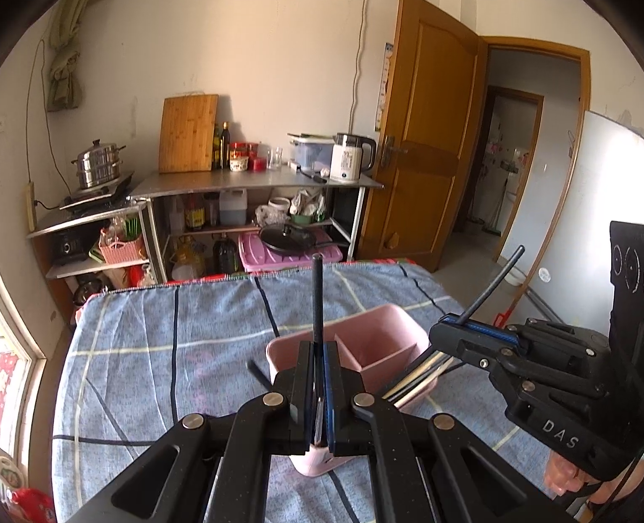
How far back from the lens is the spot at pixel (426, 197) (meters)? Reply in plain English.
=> Its depth is about 1.56 m.
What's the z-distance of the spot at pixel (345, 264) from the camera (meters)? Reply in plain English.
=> 0.57 m.
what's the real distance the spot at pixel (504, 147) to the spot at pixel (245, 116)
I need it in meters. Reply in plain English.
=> I'd say 3.46 m.
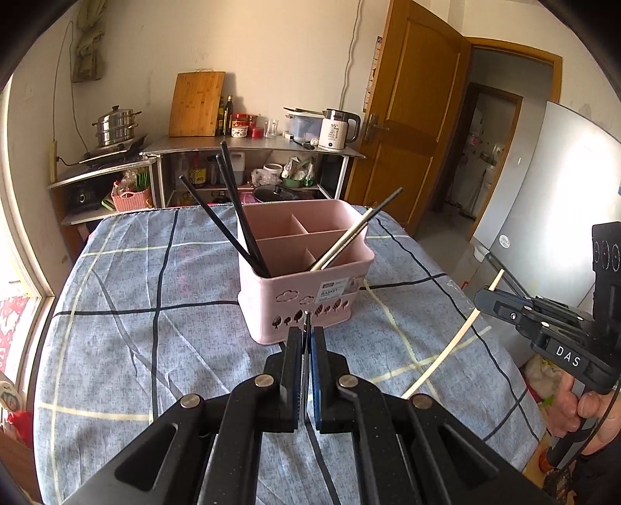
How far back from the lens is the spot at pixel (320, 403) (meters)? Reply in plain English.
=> Its depth is about 0.07 m.
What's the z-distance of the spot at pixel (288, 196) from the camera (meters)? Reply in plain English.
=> 1.38 m.
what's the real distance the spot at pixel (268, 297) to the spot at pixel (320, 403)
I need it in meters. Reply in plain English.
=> I'd say 0.17 m.
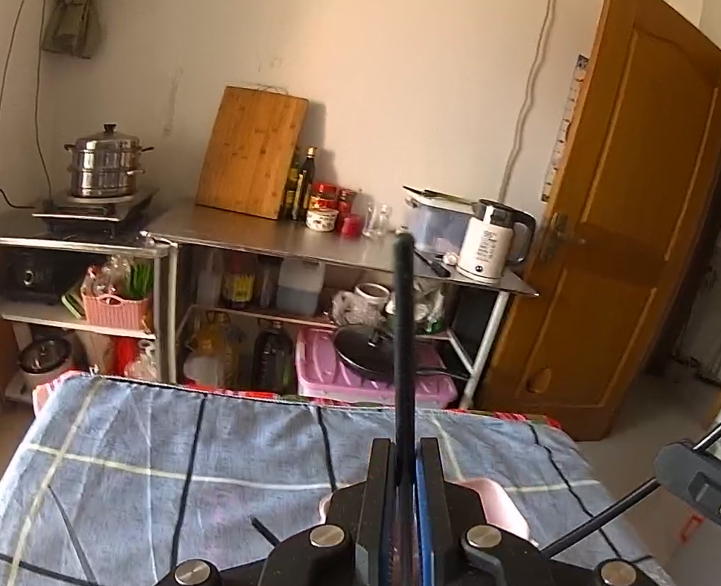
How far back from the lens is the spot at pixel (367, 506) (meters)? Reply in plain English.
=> Its depth is about 0.08 m.
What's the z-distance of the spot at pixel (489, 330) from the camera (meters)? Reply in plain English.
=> 1.36 m.
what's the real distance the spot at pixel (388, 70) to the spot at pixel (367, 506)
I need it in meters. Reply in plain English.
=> I'd say 1.62 m.
